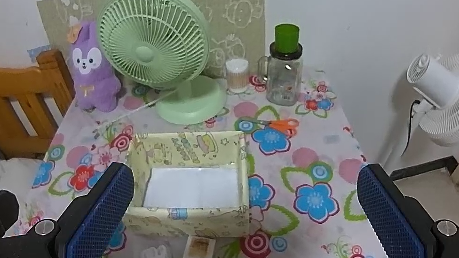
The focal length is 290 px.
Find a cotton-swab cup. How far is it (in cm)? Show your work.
Position in the image: (238, 75)
Endpoints: (237, 58), (237, 92)
Size in the image = 92 - 58 = 34 px
Real size ≈ 8.8 cm
Distance from the camera = focal length × real size / size in the image = 290 × 8.8 / 34 = 75.1 cm
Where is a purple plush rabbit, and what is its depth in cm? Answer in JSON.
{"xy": [92, 67], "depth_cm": 63.0}
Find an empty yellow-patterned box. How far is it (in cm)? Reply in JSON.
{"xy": [187, 217], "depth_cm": 36.7}
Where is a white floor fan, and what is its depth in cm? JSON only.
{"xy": [454, 98], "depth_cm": 65.2}
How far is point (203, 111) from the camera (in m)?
0.66
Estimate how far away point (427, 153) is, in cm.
119.4
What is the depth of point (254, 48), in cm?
75.4
